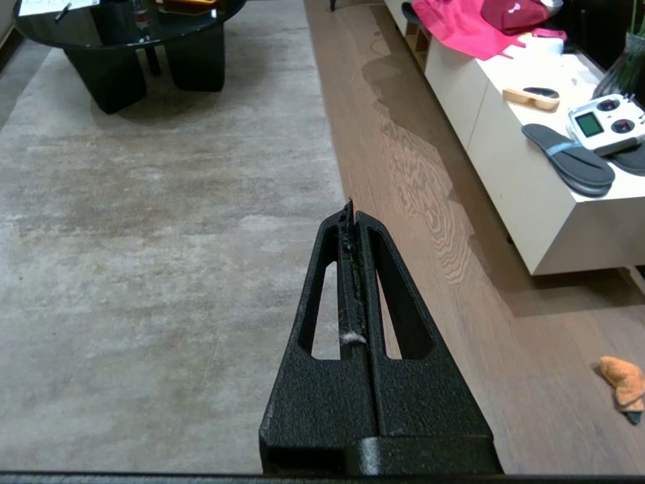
Prompt: What's the depth to pixel <201, 175>?
Response: The depth is 1.65 meters.

Prompt: I'd like the distance from the camera to pixel <100, 60>.
Response: That's 1.72 meters.

Prompt: Need the farther of pixel <3, 232> and pixel <113, 109> from the camera.
Response: The more distant is pixel <113, 109>.

Prompt: I need to know if pixel <380, 181> is closer than 3 meters to the camera. True or false?
Response: true

Prompt: How far off is pixel <437, 131> from whoever took this picture?
Response: About 1.86 meters from the camera.

Prompt: Estimate depth: pixel <127, 37>.
Response: About 1.52 meters.

